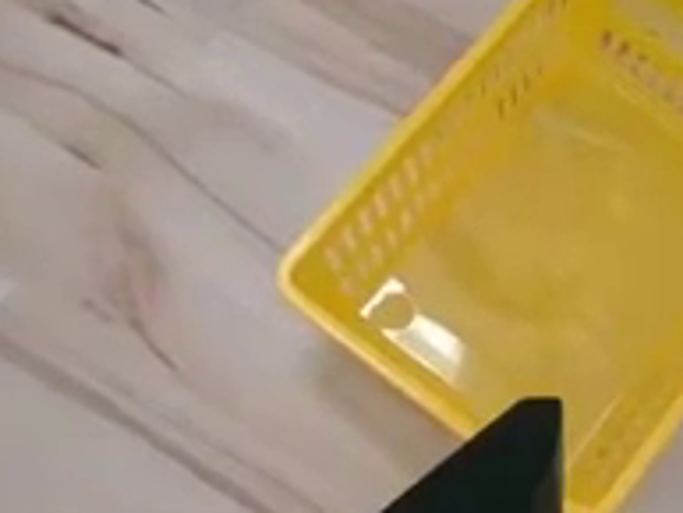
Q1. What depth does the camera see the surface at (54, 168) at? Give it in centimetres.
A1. It's 40.3 cm away.

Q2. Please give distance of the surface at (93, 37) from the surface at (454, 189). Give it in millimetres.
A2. It comes to 134 mm.

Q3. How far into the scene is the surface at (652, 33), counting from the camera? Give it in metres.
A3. About 0.367 m.

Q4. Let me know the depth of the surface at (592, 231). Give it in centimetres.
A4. Depth: 38.3 cm.

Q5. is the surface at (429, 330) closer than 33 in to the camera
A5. Yes.

